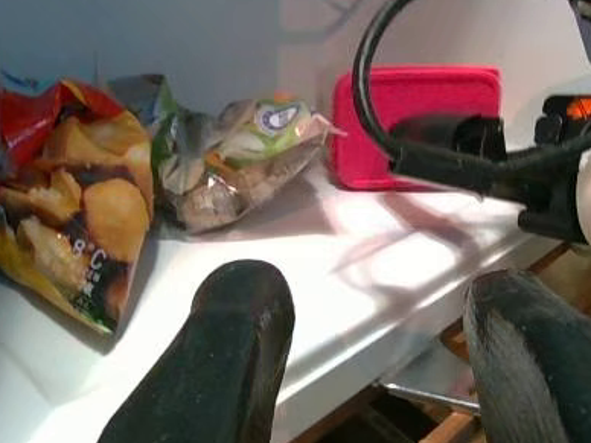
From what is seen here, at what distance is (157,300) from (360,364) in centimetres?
7.6

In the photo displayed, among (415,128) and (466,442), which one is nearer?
(466,442)

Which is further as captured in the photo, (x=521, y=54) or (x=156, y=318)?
(x=521, y=54)

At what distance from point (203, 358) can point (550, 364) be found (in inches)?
1.53

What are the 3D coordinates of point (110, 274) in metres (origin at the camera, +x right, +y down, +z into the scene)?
(-0.061, 0.018, 0.208)

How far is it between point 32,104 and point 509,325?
20.8 cm

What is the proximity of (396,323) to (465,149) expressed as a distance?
0.075m

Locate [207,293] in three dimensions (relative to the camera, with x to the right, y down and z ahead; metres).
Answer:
(-0.012, 0.010, 0.087)

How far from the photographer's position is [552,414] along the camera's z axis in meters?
0.064

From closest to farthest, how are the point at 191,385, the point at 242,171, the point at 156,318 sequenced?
the point at 191,385, the point at 156,318, the point at 242,171

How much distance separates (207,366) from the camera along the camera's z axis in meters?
0.069

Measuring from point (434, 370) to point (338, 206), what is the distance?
9.5 centimetres

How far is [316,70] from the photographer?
17.82 inches

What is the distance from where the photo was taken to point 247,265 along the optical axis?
0.312 feet

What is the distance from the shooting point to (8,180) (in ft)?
0.733

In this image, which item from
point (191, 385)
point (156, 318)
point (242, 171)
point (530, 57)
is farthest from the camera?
point (530, 57)

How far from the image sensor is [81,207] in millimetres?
210

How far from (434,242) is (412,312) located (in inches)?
1.96

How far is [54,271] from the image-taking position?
20.5 centimetres

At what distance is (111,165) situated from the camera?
226 millimetres

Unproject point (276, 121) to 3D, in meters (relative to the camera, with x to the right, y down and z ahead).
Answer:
(-0.008, -0.044, 0.270)

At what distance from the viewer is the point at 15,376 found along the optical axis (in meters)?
0.186

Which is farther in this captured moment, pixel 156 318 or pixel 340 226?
pixel 340 226
